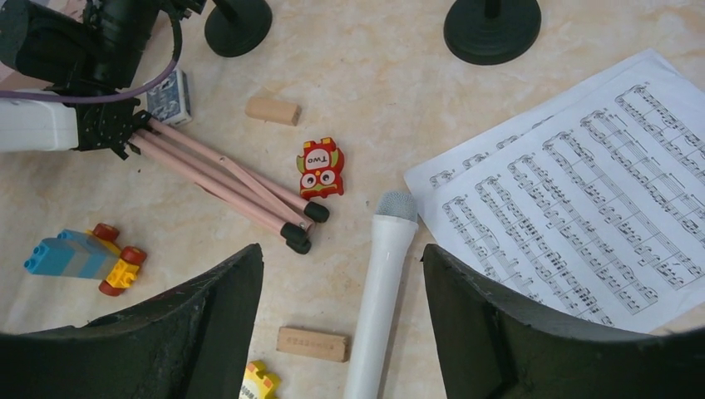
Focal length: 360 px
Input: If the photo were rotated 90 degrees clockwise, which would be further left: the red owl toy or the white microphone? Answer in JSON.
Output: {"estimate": "the white microphone"}
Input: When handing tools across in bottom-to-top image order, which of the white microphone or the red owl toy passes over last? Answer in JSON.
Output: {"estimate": "the red owl toy"}
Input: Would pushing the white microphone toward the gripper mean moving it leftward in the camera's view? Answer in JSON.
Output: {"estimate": "yes"}
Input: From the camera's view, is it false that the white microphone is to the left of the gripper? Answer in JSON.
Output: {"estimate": "yes"}
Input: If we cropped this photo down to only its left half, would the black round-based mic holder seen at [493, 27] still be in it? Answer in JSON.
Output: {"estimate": "no"}
